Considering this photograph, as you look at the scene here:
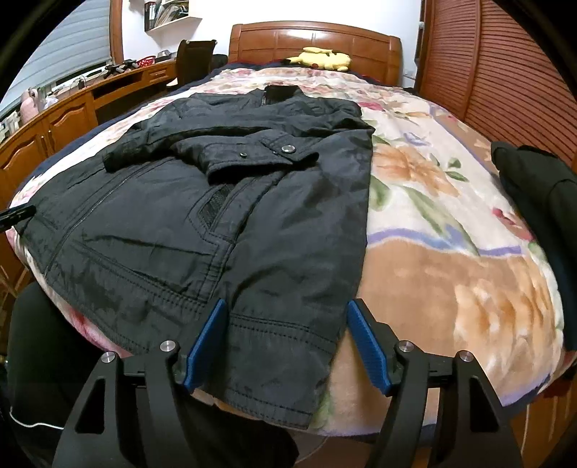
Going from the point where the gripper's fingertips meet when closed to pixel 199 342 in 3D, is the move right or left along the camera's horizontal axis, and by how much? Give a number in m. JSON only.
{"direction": "left", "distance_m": 0.035}

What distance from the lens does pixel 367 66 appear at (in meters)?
1.241

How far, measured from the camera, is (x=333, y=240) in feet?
0.445

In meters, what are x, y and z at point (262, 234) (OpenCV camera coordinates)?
(-0.016, -0.007, 0.135)

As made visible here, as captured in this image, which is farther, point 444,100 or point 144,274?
point 444,100

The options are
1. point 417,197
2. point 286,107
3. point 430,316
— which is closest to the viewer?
point 430,316

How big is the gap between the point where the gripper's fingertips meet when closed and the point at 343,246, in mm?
49

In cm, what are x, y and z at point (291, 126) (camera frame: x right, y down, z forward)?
(0.3, -16.8, 28.7)

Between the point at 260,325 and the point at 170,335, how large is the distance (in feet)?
0.167

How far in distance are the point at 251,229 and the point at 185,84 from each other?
1.460 meters

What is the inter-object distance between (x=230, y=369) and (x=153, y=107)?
88.7cm

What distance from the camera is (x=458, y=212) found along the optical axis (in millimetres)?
195

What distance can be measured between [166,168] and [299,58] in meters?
1.579

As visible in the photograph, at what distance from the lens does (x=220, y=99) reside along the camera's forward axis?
1.613 feet

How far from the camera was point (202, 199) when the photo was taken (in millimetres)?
162

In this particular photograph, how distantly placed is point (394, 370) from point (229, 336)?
3.01 inches

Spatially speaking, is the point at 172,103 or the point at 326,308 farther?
the point at 172,103

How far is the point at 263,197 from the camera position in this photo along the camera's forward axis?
0.516 feet

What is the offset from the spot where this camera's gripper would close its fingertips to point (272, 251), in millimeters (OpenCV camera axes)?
(-11, -34, -2)

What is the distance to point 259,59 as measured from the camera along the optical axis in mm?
1320

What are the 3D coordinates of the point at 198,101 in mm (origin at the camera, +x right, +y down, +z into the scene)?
(-247, -392, 483)

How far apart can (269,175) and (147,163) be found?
16.7 centimetres

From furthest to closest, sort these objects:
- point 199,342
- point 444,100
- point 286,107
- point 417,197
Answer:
1. point 444,100
2. point 286,107
3. point 417,197
4. point 199,342

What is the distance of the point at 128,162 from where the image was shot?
0.217m

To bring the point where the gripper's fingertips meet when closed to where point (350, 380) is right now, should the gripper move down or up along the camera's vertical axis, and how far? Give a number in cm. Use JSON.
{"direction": "down", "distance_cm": 2.8}

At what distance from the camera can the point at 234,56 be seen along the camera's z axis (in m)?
1.319
